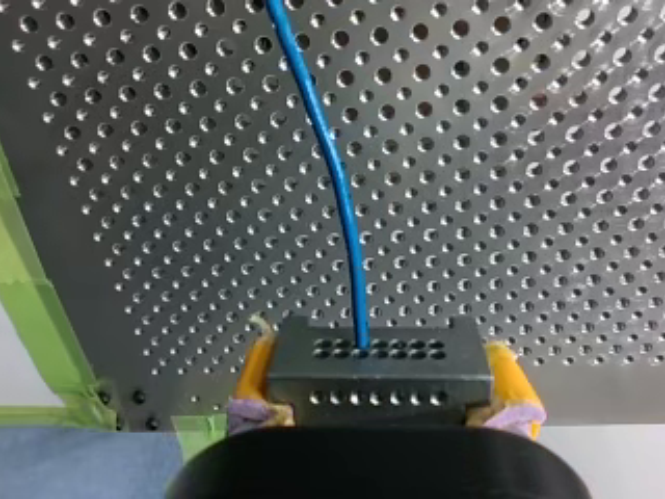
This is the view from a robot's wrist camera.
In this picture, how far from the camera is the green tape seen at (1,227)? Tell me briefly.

Its depth is about 41.7 centimetres.

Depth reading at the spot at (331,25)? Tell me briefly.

Estimated at 32.0 centimetres.

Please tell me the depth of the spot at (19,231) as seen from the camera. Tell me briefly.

That's 41.6 centimetres.

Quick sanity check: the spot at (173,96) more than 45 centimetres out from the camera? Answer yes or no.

no

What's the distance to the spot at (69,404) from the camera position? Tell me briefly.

The depth is 51.8 centimetres.

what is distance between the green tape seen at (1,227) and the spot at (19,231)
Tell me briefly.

It's about 1.2 centimetres.

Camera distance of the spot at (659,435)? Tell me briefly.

46.3 centimetres.

